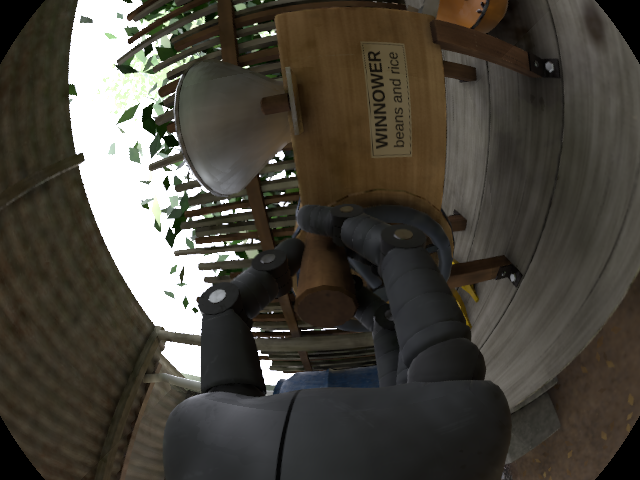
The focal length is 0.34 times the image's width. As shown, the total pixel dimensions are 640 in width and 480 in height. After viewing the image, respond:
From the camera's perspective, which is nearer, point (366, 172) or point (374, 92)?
point (374, 92)

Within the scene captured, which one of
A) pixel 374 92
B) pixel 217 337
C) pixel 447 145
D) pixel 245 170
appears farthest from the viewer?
pixel 447 145

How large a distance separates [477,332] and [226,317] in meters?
0.46

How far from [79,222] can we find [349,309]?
52.37 inches

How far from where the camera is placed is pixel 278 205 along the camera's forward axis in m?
1.79

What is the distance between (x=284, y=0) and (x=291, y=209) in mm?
764

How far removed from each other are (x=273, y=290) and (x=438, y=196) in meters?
0.19

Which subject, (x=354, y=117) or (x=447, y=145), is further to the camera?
(x=447, y=145)

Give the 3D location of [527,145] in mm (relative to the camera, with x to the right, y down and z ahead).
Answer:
(273, -124, 177)

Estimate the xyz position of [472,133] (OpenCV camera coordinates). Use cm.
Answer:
(27.3, -19.1, 29.5)

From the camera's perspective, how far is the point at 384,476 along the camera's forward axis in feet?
0.05

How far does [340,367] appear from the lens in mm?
1385

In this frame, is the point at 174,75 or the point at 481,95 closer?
the point at 481,95

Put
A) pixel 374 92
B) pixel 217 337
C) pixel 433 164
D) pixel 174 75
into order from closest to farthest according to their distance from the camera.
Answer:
pixel 217 337 → pixel 374 92 → pixel 433 164 → pixel 174 75

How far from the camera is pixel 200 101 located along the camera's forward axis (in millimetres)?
151

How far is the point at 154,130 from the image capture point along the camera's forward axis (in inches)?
45.17

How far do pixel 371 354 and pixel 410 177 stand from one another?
1430 millimetres

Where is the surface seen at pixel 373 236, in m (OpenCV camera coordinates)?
(0.021, -0.001, 0.083)

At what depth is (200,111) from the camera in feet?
0.50

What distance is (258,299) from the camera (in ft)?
0.32

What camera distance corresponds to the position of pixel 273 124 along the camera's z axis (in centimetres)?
20.0

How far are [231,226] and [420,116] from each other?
77.3cm

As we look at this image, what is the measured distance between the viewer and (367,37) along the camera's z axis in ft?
0.42
